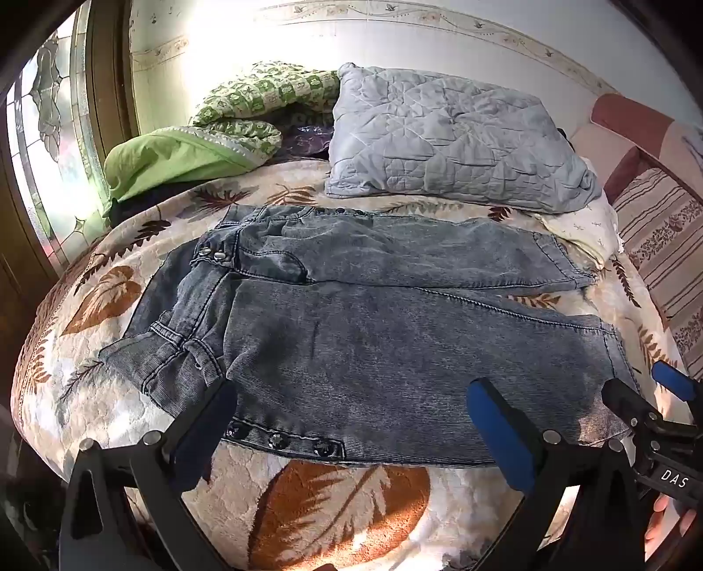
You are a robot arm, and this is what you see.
Q: Depth check: is pixel column 327, row 384 in front of pixel column 399, row 460 from the camera's point of view? Answer yes or no.
A: No.
Q: Determine whether pixel column 564, row 243 or pixel column 218, row 481 is closer to the camera. Answer in a sentence.
A: When pixel column 564, row 243 and pixel column 218, row 481 are compared by distance to the camera, the closer is pixel column 218, row 481.
Q: From this vantage point, how far off is pixel column 455, row 163? Tell me briefly.
A: The depth of pixel column 455, row 163 is 444 millimetres.
Q: Find the distance between pixel column 473, row 128 and the camera. Answer in a sentence.
A: The distance between the camera and pixel column 473, row 128 comes out to 441 millimetres.
Q: Estimate the true distance between pixel column 455, row 163 and pixel column 327, row 384. Answer in a sentence.
A: The 3D distance between pixel column 455, row 163 and pixel column 327, row 384 comes to 465 millimetres.
Q: Between pixel column 399, row 460 and pixel column 380, row 87, what's the distance? Answer in a sentence.
A: The distance of pixel column 399, row 460 from pixel column 380, row 87 is about 681 millimetres.
Q: Length of the straight line joining pixel column 564, row 243 and pixel column 218, row 481? Answer in a sentence.
A: Pixel column 564, row 243 and pixel column 218, row 481 are 690 millimetres apart.
